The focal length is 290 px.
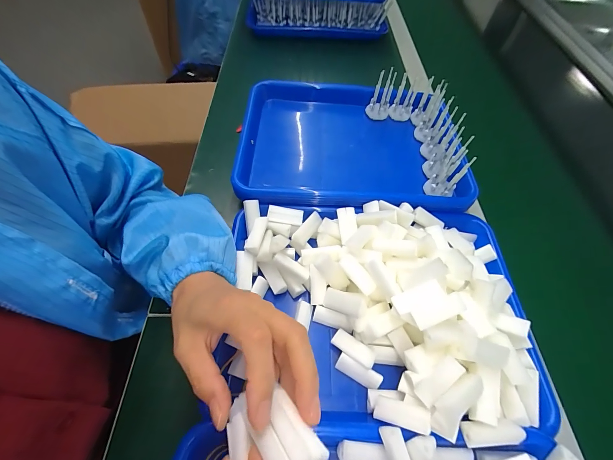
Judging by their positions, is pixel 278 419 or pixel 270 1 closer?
pixel 278 419

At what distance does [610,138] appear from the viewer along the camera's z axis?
130.2 cm

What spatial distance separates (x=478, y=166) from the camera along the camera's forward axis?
1865 millimetres

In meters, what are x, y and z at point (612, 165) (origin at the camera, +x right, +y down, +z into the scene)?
(1.418, -0.299, 1.331)

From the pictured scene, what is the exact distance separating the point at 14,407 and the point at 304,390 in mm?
184

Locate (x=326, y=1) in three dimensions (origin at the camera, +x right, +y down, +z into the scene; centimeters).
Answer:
(4.1, -47.8, 60.1)

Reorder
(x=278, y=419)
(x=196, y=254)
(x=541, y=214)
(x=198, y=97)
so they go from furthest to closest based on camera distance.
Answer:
(x=541, y=214) → (x=198, y=97) → (x=196, y=254) → (x=278, y=419)

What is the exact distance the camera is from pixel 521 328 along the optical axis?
0.913ft

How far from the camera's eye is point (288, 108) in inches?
19.90

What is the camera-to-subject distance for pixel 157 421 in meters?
0.298

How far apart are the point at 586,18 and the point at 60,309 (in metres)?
1.631

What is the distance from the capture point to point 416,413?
242mm

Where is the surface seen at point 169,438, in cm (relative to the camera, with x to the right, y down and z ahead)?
(-13.9, 21.1, 29.1)

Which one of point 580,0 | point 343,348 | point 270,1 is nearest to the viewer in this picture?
point 343,348

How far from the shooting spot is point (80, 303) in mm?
212

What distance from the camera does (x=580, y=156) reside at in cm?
142.5

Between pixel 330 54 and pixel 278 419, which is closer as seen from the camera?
pixel 278 419

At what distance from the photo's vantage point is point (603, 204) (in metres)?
1.421

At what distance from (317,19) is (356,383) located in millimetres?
740

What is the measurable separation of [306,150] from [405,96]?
197 millimetres

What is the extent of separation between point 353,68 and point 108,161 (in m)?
0.655

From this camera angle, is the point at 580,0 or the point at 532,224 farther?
the point at 532,224

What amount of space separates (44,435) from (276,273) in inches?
8.54
